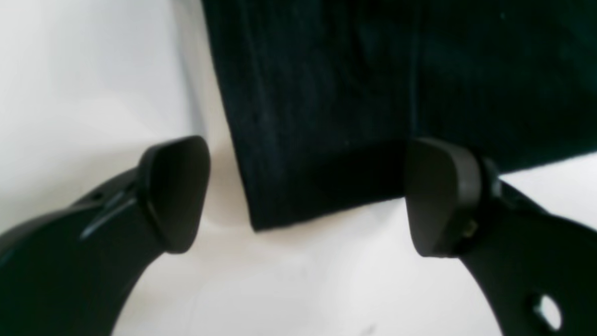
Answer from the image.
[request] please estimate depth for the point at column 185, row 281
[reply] 125 mm.
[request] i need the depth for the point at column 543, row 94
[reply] 114 mm.
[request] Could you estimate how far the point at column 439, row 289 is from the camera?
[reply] 120 mm.
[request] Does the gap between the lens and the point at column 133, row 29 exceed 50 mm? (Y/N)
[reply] Y.
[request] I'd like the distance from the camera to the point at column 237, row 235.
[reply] 122 mm.
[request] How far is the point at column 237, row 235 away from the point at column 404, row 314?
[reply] 84 mm.
